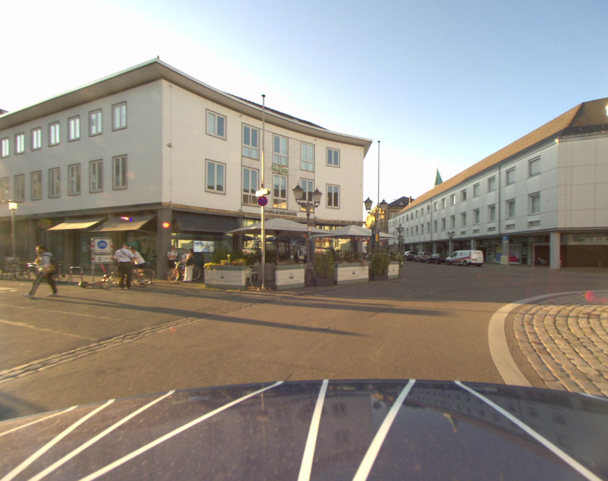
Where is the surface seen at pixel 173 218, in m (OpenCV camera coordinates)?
(-7.44, -1.21, 15.72)

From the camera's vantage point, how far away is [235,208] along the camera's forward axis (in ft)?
57.4

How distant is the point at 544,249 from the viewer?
2537 centimetres

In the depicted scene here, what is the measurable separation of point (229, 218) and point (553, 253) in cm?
2818

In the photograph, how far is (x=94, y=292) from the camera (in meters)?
11.3

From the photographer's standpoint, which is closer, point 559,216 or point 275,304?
point 275,304

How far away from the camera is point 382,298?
28.5ft

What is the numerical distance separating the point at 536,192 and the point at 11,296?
36.4 meters

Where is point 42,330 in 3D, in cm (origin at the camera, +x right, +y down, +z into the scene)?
(-550, 191, 588)

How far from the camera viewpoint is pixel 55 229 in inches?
702

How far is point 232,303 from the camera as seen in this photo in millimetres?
8653

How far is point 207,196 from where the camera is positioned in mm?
16394

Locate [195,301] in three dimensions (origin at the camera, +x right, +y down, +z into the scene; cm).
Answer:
(-344, 199, 858)

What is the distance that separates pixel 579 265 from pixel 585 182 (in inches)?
313

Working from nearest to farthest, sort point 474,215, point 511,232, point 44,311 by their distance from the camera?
point 44,311
point 511,232
point 474,215

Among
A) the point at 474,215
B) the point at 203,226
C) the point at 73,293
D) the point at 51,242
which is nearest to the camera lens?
the point at 73,293

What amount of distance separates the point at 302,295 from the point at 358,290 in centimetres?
250

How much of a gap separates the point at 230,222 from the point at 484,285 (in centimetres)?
1483

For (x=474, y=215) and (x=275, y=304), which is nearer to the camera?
(x=275, y=304)

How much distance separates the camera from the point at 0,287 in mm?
13624

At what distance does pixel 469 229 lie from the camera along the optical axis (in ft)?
113

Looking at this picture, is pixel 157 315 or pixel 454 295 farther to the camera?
pixel 454 295

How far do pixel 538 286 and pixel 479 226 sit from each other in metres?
25.9
